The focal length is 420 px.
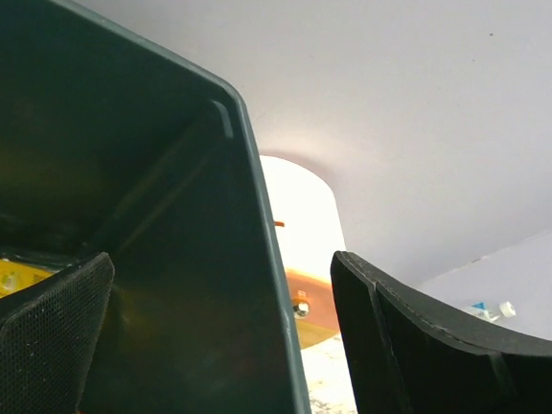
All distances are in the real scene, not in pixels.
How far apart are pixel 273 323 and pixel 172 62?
0.199 m

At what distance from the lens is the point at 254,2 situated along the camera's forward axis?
1.155 ft

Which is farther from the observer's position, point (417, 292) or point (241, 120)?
point (241, 120)

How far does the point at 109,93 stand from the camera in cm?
31.4

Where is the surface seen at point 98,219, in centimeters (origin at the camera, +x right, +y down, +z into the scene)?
(-19.3, 1.4, 43.6)

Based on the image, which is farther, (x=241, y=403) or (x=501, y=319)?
(x=501, y=319)

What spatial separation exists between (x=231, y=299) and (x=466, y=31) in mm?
344

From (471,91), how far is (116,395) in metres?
0.490

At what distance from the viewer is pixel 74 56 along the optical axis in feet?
0.925

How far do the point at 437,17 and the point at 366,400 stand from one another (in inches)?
15.09

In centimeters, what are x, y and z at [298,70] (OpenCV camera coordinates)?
(2.2, -13.8, 42.3)

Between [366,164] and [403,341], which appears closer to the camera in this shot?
[403,341]

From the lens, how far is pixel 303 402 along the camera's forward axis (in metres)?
0.220

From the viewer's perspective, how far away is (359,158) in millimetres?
573

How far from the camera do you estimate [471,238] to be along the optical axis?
2.925 ft

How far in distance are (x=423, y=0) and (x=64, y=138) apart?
33.7cm

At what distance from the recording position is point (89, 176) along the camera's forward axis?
0.386 metres

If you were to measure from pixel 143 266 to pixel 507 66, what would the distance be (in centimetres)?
43.6

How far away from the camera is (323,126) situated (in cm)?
50.2

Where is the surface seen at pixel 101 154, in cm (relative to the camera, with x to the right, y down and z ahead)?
(-15.9, -4.8, 36.5)

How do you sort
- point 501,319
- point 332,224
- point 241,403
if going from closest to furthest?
point 241,403, point 332,224, point 501,319

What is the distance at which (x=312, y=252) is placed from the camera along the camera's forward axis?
454mm

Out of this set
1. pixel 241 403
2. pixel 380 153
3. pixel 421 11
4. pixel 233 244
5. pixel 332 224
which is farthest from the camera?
pixel 380 153
